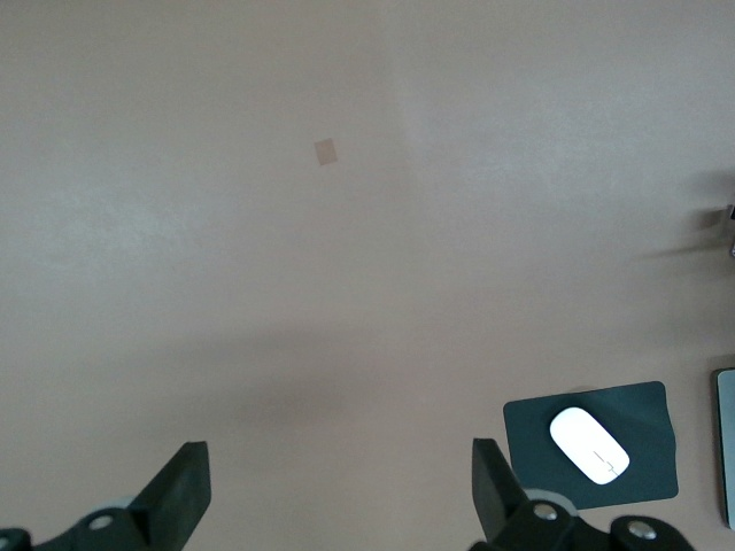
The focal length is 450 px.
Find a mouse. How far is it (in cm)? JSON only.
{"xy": [582, 439], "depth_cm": 55.8}
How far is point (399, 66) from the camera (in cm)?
54.2
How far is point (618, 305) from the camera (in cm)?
55.7
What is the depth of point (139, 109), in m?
0.568
